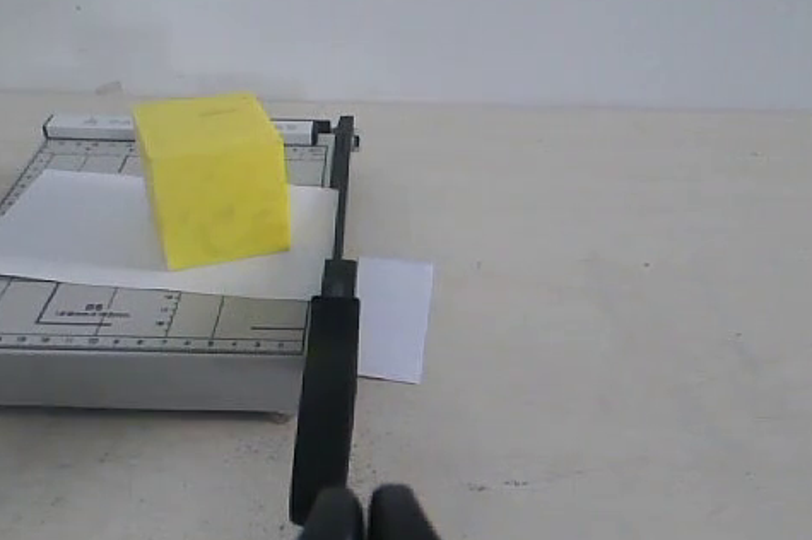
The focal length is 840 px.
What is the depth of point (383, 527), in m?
0.102
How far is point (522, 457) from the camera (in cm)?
36.1
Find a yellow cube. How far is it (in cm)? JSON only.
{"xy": [211, 151], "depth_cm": 37.6}
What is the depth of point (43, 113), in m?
0.637
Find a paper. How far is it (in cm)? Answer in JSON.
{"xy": [77, 228], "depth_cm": 43.5}
